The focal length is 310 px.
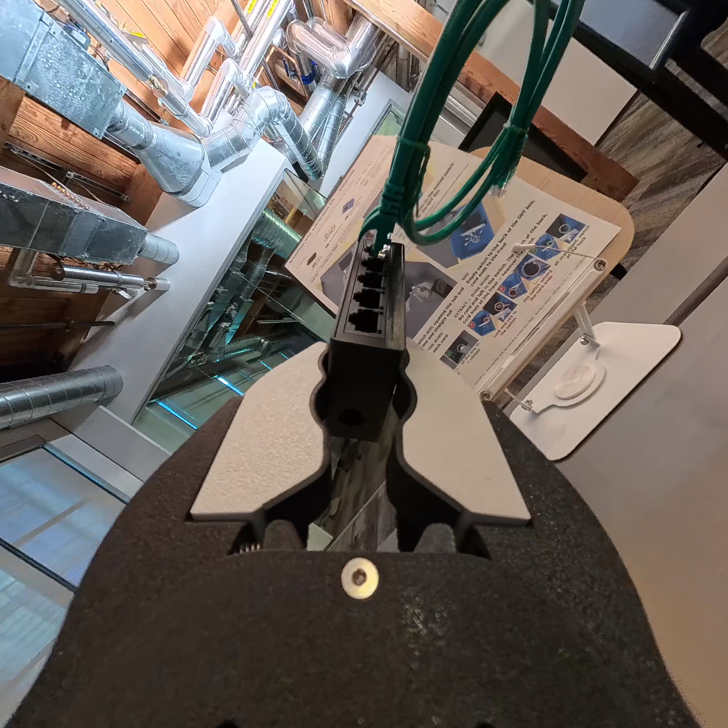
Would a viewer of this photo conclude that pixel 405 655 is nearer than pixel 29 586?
Yes

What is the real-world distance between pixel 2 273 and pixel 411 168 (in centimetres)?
353.3

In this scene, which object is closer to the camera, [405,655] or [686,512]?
[405,655]

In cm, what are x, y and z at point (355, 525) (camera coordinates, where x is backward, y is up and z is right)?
(-301.9, -159.8, -8.4)

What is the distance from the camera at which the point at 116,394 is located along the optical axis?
2.98 meters

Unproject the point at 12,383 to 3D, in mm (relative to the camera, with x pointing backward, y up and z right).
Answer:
(-2209, -138, -2543)

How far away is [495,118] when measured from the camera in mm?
780

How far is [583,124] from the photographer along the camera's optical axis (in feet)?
13.11

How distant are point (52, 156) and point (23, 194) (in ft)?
3.28

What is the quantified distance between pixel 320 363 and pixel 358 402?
2.0 cm

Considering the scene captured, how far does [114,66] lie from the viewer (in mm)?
2038

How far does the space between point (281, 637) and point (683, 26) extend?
1195 millimetres

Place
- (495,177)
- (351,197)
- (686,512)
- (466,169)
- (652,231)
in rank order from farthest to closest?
(652,231) → (351,197) → (466,169) → (686,512) → (495,177)

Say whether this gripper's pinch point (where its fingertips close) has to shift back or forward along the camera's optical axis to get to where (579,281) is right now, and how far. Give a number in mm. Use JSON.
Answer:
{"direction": "forward", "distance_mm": 200}

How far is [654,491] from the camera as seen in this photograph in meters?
0.28

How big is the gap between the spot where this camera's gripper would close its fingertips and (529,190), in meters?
0.38

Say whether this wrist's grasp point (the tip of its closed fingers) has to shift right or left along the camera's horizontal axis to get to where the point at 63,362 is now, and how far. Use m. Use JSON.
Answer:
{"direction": "left", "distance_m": 2.956}

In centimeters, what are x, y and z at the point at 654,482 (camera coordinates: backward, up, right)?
(-28.9, -11.2, 27.5)

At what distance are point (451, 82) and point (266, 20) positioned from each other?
10.438ft

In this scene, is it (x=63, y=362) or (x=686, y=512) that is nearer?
(x=686, y=512)

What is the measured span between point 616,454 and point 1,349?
4.07 m

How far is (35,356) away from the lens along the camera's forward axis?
9.527 feet

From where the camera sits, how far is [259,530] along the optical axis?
0.06 meters

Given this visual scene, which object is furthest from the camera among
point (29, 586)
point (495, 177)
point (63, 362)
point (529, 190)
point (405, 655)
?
point (63, 362)

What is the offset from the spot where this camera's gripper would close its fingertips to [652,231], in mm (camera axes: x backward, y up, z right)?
(-1697, 793, 1739)

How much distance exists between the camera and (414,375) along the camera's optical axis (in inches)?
4.06

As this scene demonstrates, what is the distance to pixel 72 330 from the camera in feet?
9.64
